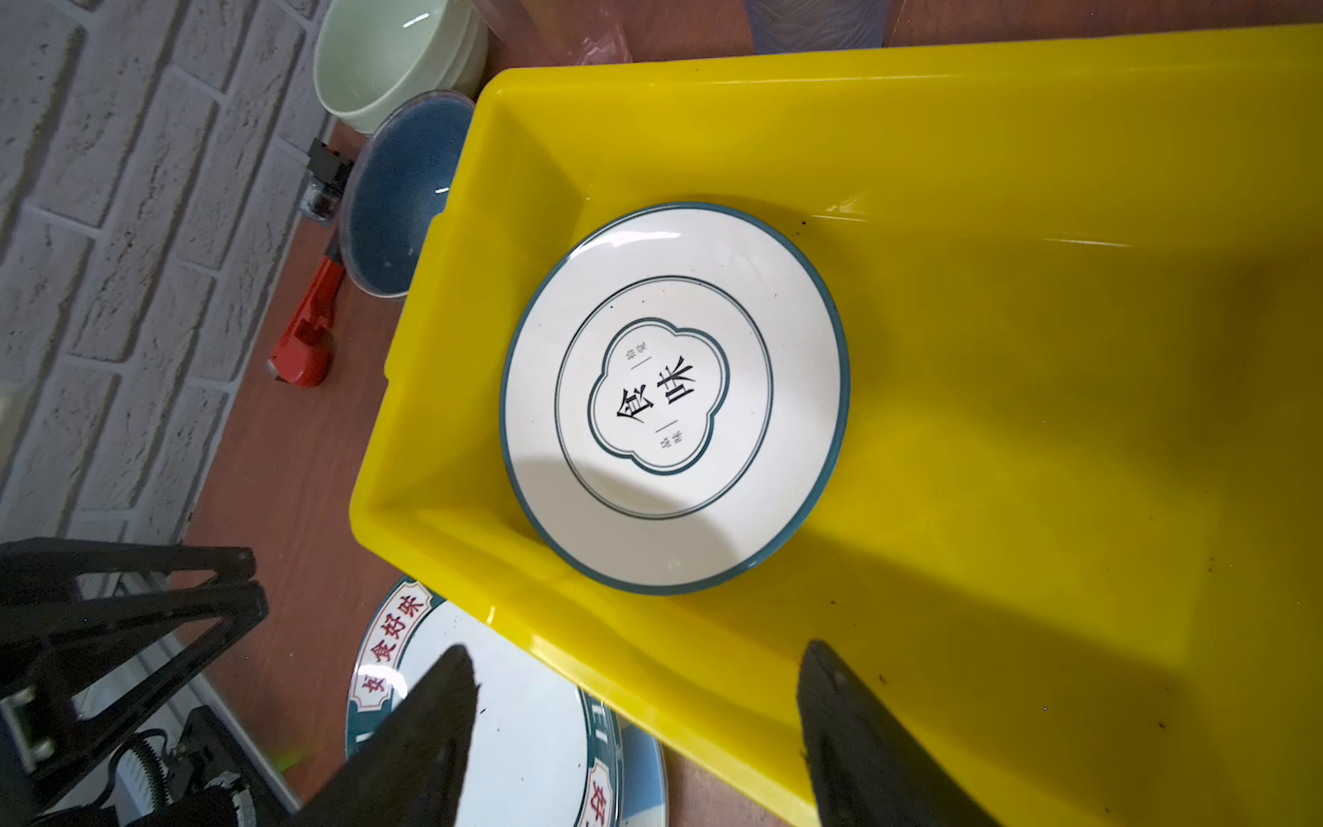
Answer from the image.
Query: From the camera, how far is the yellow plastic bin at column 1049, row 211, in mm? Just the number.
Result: 200
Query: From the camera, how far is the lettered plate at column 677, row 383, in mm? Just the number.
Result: 262
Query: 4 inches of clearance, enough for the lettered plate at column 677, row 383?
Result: no
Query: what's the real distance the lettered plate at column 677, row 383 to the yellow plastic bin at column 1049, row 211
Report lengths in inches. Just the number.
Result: 7.1
